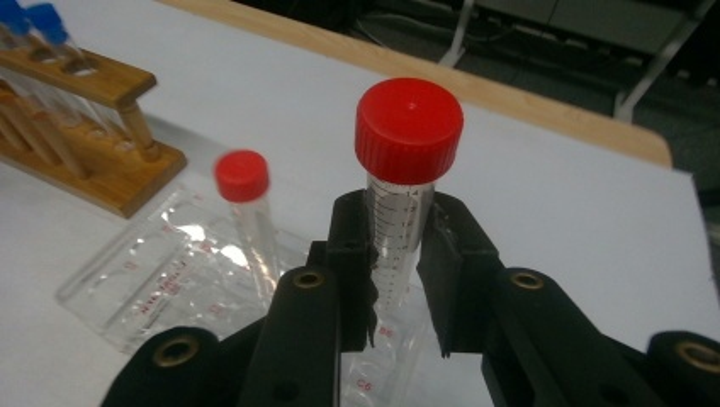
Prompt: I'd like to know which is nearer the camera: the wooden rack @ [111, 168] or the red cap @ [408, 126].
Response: the red cap

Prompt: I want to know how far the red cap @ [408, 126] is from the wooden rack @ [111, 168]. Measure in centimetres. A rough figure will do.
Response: 30 centimetres

